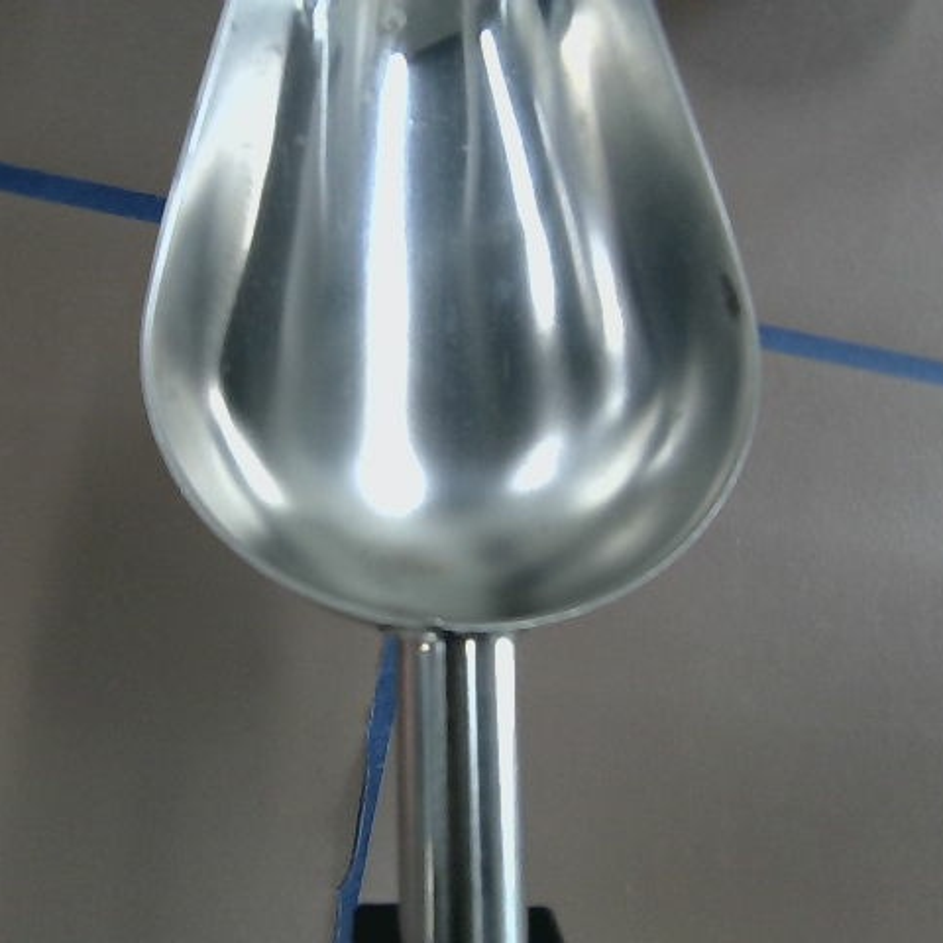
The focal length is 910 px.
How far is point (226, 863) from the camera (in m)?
0.36
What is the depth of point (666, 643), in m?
0.38
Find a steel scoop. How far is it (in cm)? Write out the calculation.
Location: (450, 352)
Opposite edges: (173, 471), (735, 471)
Size in pixels = 735 - 173 = 562 px
Real size ≈ 9.3 cm
Distance from the camera = focal length · real size / size in pixels = 910 · 9.3 / 562 = 15.1 cm
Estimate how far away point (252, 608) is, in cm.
35.5
